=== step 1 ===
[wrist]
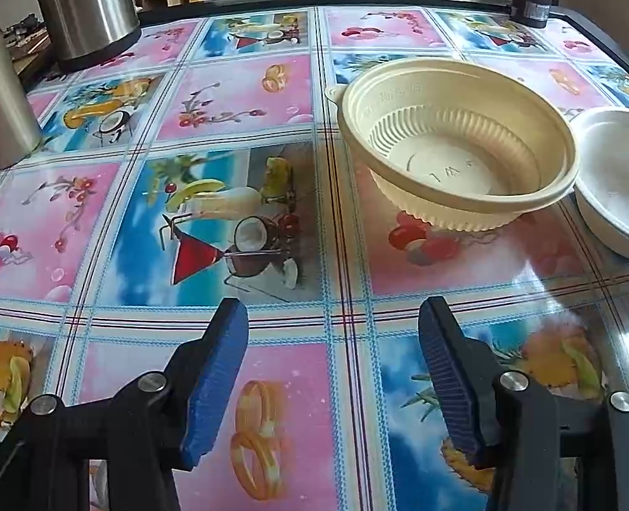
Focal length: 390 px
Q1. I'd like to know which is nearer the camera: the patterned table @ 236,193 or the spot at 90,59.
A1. Of the patterned table @ 236,193 and the spot at 90,59, the camera is closer to the patterned table @ 236,193.

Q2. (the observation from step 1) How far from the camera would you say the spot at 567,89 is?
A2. Judging by eye, the spot at 567,89 is 308 mm from the camera.

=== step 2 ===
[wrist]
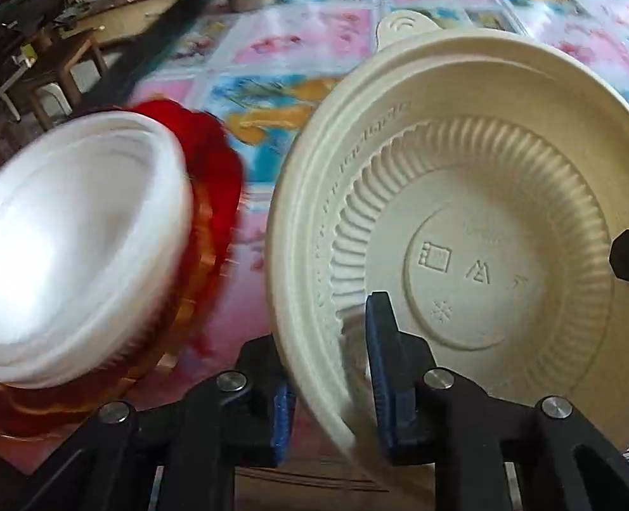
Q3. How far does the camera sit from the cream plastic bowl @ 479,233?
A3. The cream plastic bowl @ 479,233 sits 134 mm from the camera.

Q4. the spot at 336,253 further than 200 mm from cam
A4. no

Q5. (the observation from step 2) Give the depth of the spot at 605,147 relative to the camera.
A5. Seen from the camera, the spot at 605,147 lies at a depth of 110 mm.

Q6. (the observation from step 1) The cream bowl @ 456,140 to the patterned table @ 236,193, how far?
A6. Taking depth into account, the cream bowl @ 456,140 and the patterned table @ 236,193 are 150 mm apart.

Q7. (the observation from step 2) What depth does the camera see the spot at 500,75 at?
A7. The range from the camera to the spot at 500,75 is 109 mm.

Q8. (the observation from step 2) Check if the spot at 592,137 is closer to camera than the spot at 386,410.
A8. no

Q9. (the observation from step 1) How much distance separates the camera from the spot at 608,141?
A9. The estimated depth of the spot at 608,141 from the camera is 211 mm.

